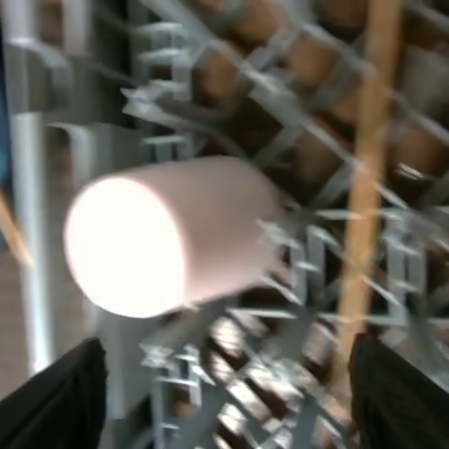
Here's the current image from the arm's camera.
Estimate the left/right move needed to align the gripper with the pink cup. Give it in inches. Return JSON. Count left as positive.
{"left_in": 0.7}
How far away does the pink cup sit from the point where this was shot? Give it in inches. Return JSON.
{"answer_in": 5.7}
